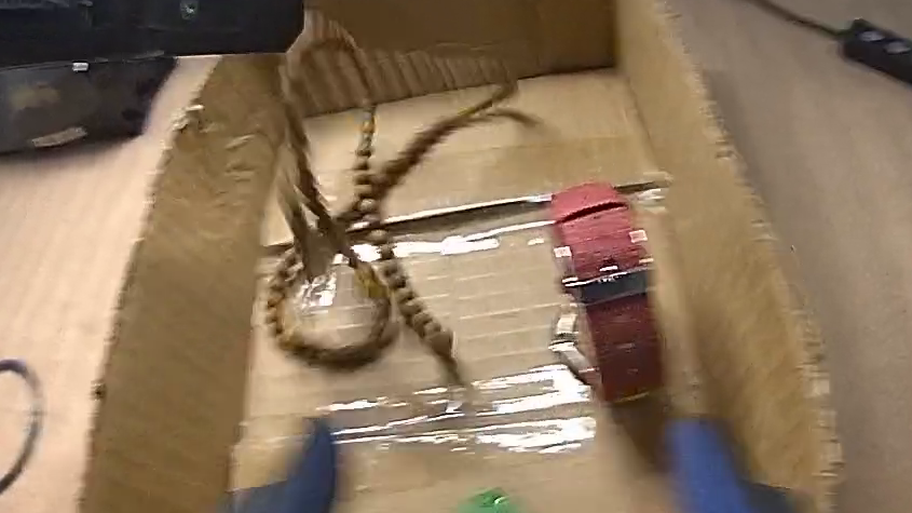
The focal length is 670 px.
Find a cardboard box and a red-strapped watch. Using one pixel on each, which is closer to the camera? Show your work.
Cardboard box: pixel (200, 412), depth ≈ 19.1 cm
Red-strapped watch: pixel (601, 245), depth ≈ 16.2 cm
Compare the depths: 16.2 < 19.1
Closer to the camera: red-strapped watch
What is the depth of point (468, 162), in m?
0.26
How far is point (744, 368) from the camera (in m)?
0.17
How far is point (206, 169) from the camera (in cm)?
22.8
